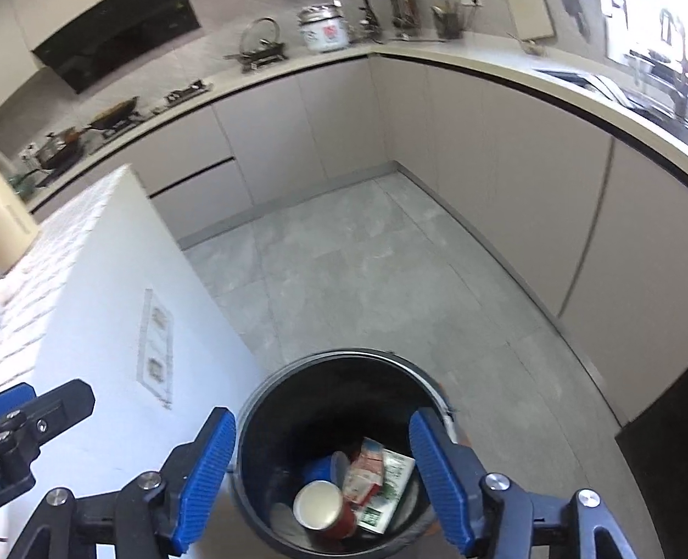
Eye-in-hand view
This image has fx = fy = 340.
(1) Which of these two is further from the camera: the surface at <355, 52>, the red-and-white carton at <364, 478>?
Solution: The surface at <355, 52>
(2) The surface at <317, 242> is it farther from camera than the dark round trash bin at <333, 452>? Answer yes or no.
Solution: Yes
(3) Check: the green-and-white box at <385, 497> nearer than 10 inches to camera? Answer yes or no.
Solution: No
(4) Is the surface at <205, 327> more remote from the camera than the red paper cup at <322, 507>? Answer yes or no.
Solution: Yes
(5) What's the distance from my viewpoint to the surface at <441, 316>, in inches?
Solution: 48.0 inches
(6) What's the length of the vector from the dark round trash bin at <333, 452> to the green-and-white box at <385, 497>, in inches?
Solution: 4.3 inches
